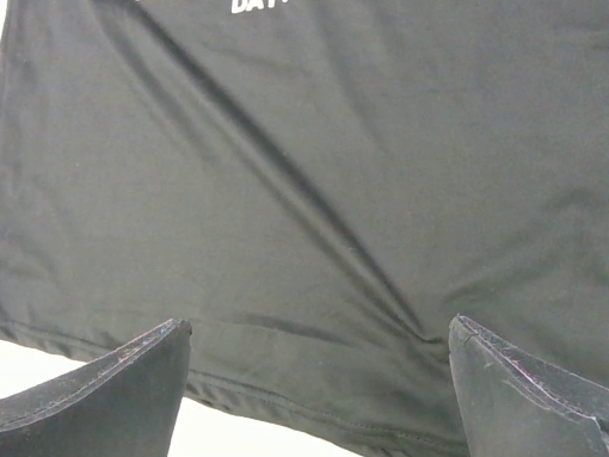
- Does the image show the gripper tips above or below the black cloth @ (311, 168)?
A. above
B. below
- B.
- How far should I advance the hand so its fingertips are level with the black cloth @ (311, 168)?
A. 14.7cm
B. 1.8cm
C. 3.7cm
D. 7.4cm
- A.
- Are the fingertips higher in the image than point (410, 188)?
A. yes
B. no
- B.
